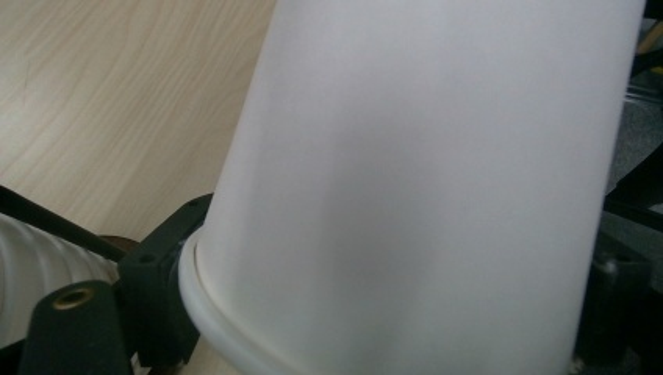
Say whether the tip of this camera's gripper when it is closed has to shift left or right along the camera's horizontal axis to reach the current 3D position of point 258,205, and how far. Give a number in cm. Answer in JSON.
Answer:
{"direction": "left", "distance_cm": 2.4}

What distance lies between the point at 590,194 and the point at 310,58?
5.7 cm

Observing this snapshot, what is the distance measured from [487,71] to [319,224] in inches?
1.53

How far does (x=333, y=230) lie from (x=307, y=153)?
1.5 centimetres

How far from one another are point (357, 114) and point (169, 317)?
56 millimetres

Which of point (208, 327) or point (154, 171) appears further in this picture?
point (154, 171)

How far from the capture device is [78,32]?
0.276 m

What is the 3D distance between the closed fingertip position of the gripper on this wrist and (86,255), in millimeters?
115

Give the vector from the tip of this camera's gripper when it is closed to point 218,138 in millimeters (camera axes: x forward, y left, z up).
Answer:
(131, 91, 42)

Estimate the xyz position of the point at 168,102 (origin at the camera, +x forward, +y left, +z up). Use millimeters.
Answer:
(254, 122, 64)

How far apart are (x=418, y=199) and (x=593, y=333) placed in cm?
4.7

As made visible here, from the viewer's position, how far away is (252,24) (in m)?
0.298

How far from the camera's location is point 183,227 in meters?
0.080

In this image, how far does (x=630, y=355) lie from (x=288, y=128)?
0.083 m

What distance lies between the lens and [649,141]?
1078 millimetres

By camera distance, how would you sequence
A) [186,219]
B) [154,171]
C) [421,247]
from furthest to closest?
[154,171], [186,219], [421,247]

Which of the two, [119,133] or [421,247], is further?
[119,133]

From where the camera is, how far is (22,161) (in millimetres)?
225

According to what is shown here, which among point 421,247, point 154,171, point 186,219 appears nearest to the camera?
point 421,247

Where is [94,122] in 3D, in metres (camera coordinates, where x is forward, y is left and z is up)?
(0.242, 0.170, 0.046)

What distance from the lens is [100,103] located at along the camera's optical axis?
0.249 m

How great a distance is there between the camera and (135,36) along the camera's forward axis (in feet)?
0.916

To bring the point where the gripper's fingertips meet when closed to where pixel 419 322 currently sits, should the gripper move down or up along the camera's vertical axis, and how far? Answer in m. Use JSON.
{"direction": "down", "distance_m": 0.017}

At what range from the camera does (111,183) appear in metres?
0.223

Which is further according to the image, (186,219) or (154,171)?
(154,171)

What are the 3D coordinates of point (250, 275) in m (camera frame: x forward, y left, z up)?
(0.063, 0.015, -0.017)

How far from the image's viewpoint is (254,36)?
0.292 meters
